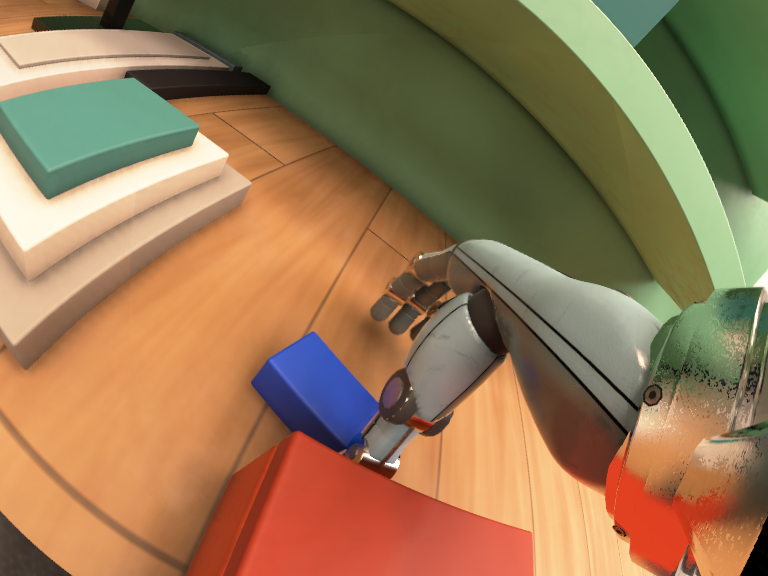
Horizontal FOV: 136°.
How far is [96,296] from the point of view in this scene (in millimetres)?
120

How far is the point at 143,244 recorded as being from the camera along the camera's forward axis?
144 millimetres

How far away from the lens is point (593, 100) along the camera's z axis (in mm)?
207

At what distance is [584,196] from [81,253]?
26.68 inches

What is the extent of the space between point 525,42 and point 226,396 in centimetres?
35.5

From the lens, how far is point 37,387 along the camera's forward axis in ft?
0.261

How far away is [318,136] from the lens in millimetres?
516

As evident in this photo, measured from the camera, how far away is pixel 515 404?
342mm

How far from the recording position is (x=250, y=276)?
0.716 ft

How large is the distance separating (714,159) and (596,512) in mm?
666

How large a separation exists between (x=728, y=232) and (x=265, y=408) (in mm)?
436

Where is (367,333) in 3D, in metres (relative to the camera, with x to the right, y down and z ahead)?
(-0.013, 0.037, 0.262)

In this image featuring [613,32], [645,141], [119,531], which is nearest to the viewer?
[119,531]

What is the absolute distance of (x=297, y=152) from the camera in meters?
0.413

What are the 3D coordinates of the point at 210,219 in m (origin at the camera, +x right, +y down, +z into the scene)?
(-0.131, -0.052, 0.217)

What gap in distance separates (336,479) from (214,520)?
0.069m

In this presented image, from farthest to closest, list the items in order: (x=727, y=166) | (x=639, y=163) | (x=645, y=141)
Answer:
(x=727, y=166), (x=639, y=163), (x=645, y=141)

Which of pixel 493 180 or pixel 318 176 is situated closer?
pixel 318 176

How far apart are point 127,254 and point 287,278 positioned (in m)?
0.126

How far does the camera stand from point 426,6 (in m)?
0.307

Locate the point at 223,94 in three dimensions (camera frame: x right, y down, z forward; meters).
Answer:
(-0.243, -0.293, 0.388)

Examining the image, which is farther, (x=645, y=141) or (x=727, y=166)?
(x=727, y=166)

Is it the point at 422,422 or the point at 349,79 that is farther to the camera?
the point at 349,79
